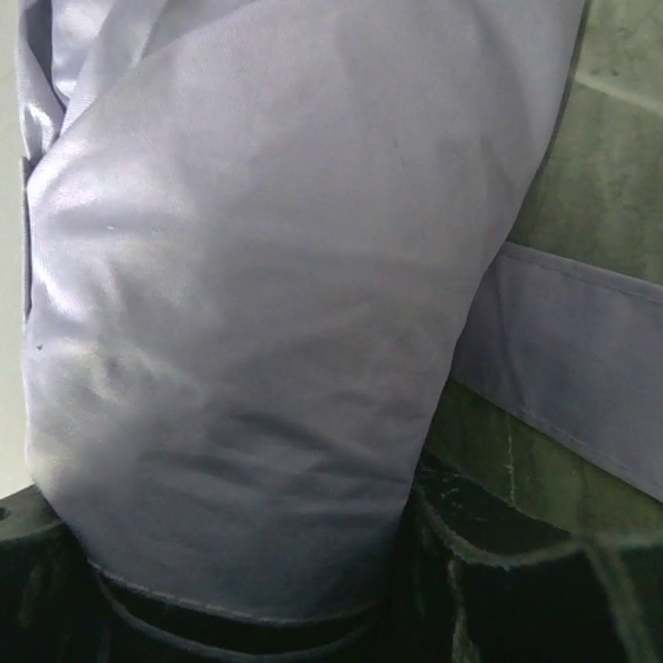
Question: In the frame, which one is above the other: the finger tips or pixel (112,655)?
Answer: The finger tips appear above pixel (112,655) in the frame.

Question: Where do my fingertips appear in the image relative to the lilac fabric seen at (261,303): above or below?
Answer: In the image, the fingertips are below the lilac fabric seen at (261,303).

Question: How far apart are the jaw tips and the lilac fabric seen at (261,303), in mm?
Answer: 81 mm in a straight line.

